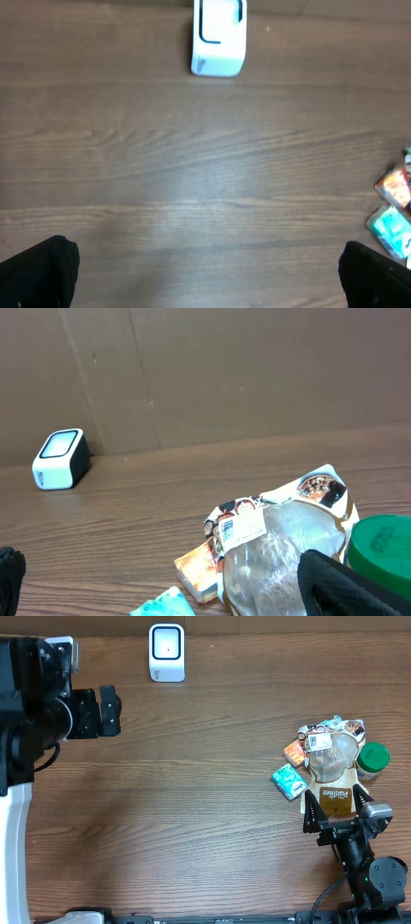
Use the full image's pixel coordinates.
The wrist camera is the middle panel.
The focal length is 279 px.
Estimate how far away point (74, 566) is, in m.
0.364
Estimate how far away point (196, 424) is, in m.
0.613
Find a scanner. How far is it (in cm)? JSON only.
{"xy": [59, 459], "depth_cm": 55.3}
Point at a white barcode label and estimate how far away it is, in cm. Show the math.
Location: (242, 531)
Endpoints: (220, 538), (264, 523)
Span in pixels = sqrt((264 - 220)^2 + (538 - 523)^2) = 46 px
Physical span: about 4.7 cm
Depth = focal length * physical span / span in pixels = 279 * 4.7 / 46 = 28.5 cm
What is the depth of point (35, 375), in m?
0.634
